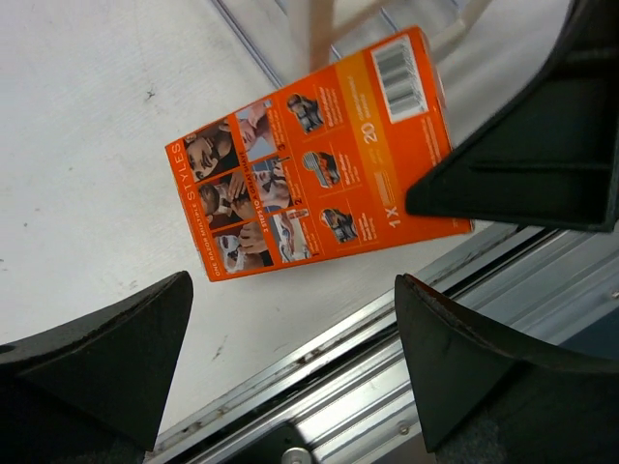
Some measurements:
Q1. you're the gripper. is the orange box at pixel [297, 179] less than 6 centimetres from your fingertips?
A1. no

